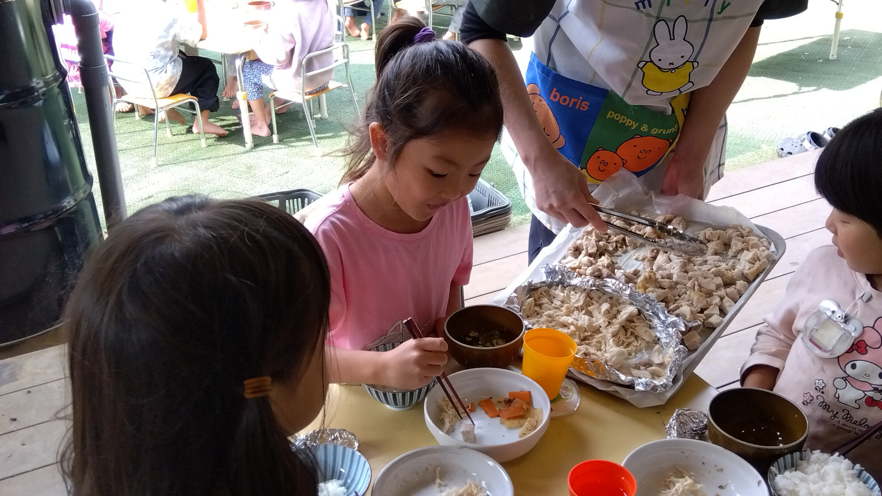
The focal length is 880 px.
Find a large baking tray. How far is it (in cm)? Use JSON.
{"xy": [691, 357], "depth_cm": 115.9}
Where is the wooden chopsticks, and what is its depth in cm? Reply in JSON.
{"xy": [443, 376], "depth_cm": 104.1}
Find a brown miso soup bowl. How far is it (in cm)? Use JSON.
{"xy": [757, 425], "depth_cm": 104.4}
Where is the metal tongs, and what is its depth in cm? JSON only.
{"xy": [666, 229], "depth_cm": 134.7}
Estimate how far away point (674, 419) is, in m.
1.050
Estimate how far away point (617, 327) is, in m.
1.212
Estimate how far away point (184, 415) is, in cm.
73.7
